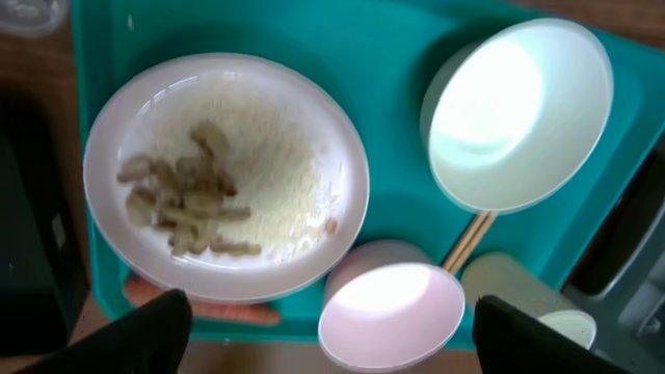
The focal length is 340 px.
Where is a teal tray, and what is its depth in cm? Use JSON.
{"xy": [370, 47], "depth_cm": 21.8}
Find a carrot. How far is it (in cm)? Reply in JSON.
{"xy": [141, 291], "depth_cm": 25.4}
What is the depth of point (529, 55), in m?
0.21
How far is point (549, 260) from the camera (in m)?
0.33
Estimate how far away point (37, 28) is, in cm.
18.9
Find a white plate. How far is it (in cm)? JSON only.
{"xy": [218, 278], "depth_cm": 27.4}
